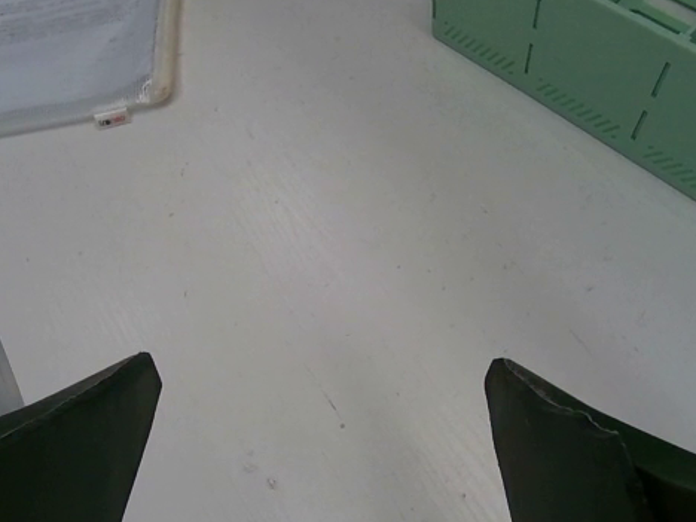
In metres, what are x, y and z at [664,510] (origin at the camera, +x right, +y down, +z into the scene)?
(0.038, 0.030, 0.067)

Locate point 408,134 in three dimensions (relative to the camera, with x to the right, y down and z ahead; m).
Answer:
(0.040, -0.083, 0.394)

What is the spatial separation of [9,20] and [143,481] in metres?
0.41

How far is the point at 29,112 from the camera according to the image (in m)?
0.45

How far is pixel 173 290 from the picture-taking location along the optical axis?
364 millimetres

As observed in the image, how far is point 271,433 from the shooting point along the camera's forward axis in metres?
0.31

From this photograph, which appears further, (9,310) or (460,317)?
(9,310)

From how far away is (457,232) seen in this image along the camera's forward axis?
35.6cm

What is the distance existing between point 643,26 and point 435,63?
15.1 cm

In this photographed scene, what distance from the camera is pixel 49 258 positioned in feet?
1.27

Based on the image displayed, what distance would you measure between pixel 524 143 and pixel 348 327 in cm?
16.5

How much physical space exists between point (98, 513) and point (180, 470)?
0.696 ft

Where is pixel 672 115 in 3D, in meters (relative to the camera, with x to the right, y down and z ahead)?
(0.174, -0.078, 0.317)

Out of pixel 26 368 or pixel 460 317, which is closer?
pixel 460 317

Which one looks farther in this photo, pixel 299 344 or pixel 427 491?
pixel 299 344

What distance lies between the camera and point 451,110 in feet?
1.31

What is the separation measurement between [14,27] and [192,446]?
397 mm

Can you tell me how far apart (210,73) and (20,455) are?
1.309ft

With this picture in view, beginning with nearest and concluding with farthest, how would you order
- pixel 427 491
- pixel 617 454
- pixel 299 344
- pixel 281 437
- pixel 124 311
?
pixel 617 454
pixel 427 491
pixel 281 437
pixel 299 344
pixel 124 311

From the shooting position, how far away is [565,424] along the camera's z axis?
0.10m

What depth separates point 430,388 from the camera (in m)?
0.31

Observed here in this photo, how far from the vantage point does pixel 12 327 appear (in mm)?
368

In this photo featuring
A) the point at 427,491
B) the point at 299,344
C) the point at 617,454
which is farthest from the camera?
the point at 299,344
